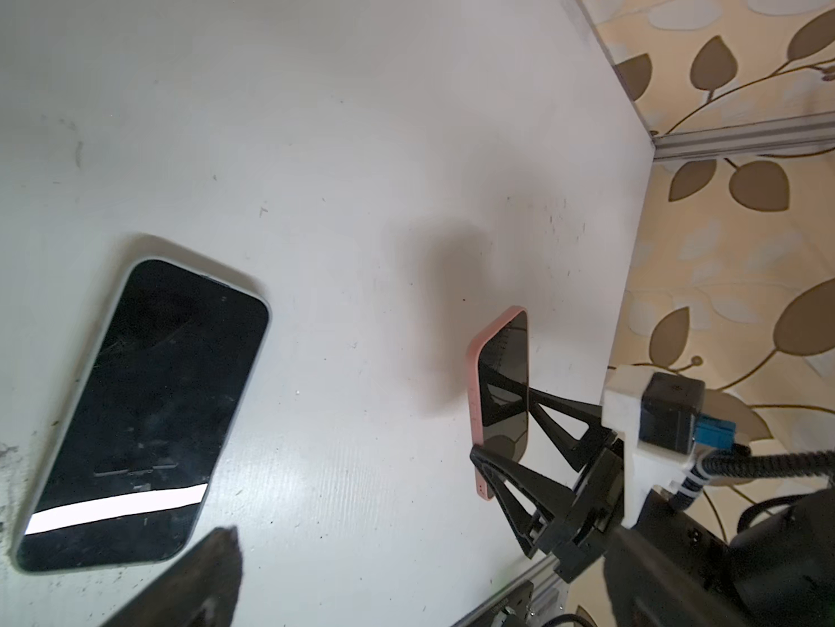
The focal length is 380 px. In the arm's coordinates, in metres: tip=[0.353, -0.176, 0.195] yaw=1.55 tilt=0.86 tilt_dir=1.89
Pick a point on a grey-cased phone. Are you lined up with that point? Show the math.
Grey-cased phone: pixel (143, 413)
Spot straight below the gripper: (199, 388)
Gap right in the picture ≈ -0.025 m
Gap up in the picture ≈ -0.007 m
Picture right, in the arm's axes = (cos(yaw), sin(yaw)) = (cos(1.55), sin(1.55)) = (0.021, 1.000)
Picture up, in the arm's axes = (-sin(yaw), cos(yaw)) = (-1.000, 0.021)
Move = gap right × picture right + gap up × picture up = -0.025 × (0.021, 1.000) + (-0.007) × (-1.000, 0.021) = (0.006, -0.025) m
Target = tip + move = (0.353, -0.176) + (0.006, -0.025) = (0.359, -0.201) m
Distance to move = √(0.006² + (-0.025)²) = 0.026 m
Lined up (within 0.02 m)? 0.026 ≥ 0.02, so no
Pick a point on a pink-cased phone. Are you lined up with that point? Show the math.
Pink-cased phone: pixel (504, 360)
Spot straight below the gripper: (199, 388)
Gap right in the picture ≈ 0.189 m
Gap up in the picture ≈ -0.009 m (measured in the arm's xy plane; from this camera angle, the point appears above the landing spot)
Picture right, in the arm's axes = (cos(yaw), sin(yaw)) = (cos(1.55), sin(1.55)) = (0.021, 1.000)
Picture up, in the arm's axes = (-sin(yaw), cos(yaw)) = (-1.000, 0.021)
Move = gap right × picture right + gap up × picture up = 0.189 × (0.021, 1.000) + (-0.009) × (-1.000, 0.021) = (0.013, 0.189) m
Target = tip + move = (0.353, -0.176) + (0.013, 0.189) = (0.366, 0.013) m
Distance to move = √(0.013² + 0.189²) = 0.189 m
Lined up (within 0.02 m)? 0.189 ≥ 0.02, so no
